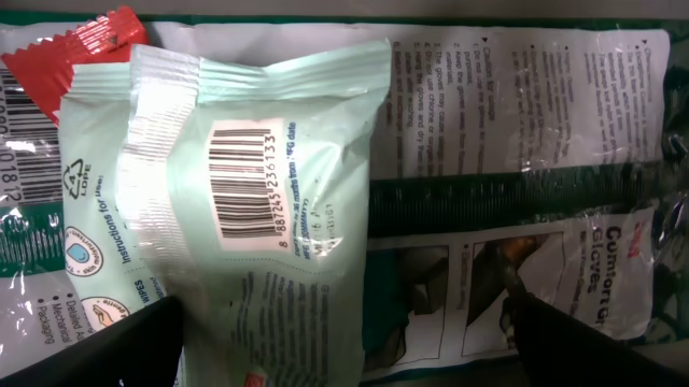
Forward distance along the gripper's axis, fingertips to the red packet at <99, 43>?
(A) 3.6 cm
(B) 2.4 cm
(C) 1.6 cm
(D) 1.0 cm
(A) 3.6 cm

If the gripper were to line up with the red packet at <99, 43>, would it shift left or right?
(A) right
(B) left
(B) left

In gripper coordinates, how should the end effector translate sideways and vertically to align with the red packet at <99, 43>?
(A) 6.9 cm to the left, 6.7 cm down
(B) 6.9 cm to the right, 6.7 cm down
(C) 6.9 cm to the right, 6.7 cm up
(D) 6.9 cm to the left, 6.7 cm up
(D) 6.9 cm to the left, 6.7 cm up

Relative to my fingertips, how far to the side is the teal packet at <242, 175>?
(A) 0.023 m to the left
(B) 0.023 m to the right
(A) 0.023 m to the left

